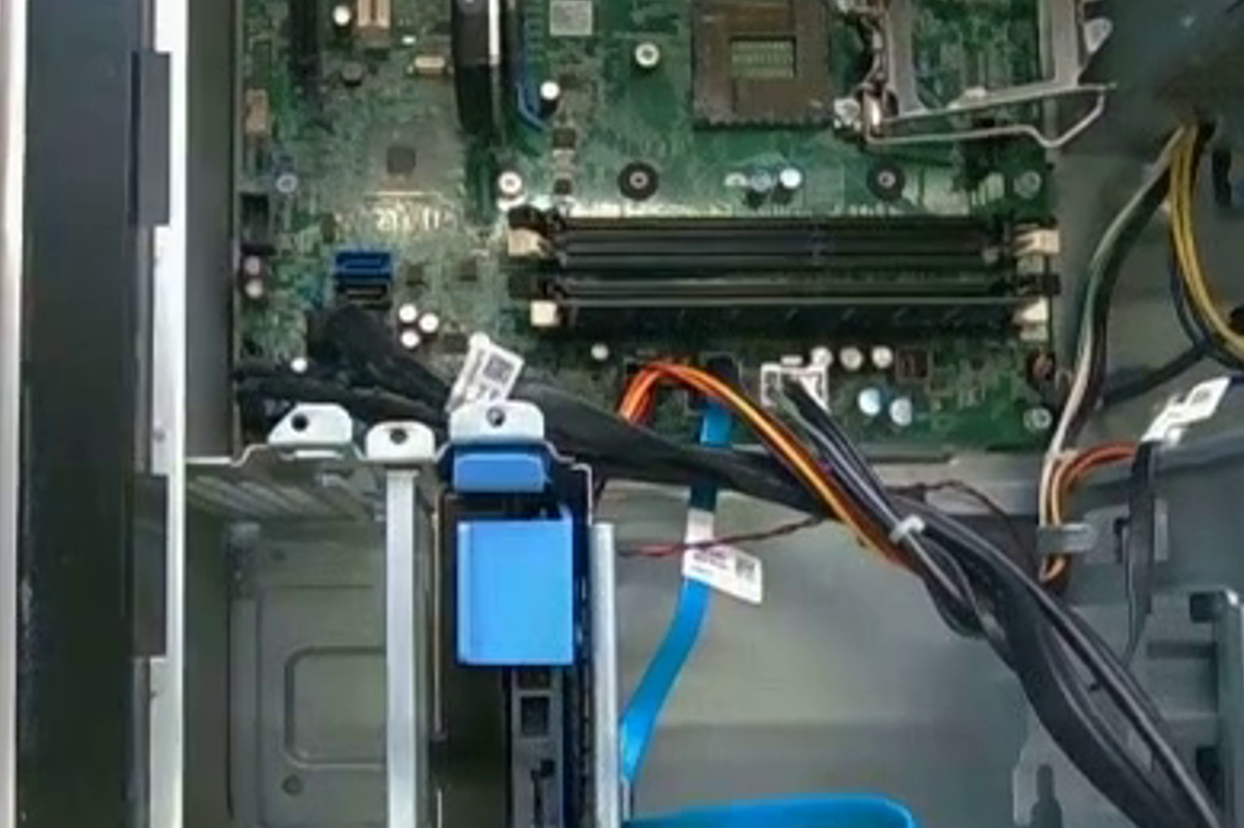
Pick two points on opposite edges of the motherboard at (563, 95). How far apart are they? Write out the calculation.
True span ≈ 24.8 cm
Endpoints: (244, 95), (1098, 95)
Span in the image = 1098 - 244 = 854 px
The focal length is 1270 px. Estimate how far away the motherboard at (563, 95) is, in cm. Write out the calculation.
Distance from the camera = focal length * true span / span in the image = 1270 * 24.8 / 854 = 36.9 cm
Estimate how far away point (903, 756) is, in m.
0.390
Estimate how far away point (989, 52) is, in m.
0.385
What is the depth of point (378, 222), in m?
0.379
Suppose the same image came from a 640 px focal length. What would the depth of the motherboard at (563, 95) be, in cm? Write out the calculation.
Distance from the camera = focal length * true span / span in the image = 640 * 24.8 / 854 = 18.6 cm
